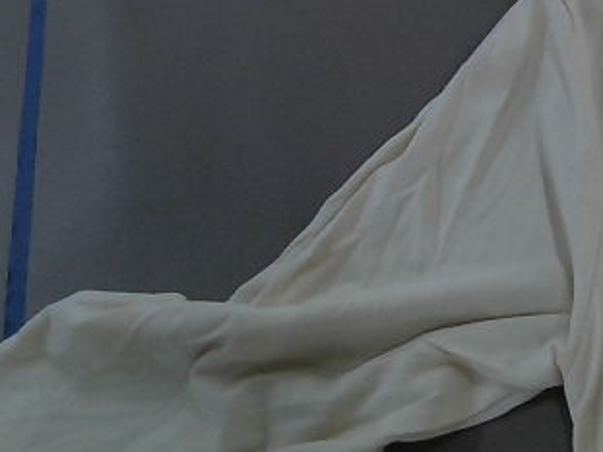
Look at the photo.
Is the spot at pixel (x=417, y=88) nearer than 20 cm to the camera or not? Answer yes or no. No.
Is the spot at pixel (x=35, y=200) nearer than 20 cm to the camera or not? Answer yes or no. No.
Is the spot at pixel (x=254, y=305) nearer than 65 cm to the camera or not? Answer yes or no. Yes.
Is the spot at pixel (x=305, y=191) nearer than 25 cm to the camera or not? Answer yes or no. No.
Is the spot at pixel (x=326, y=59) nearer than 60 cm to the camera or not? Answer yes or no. Yes.
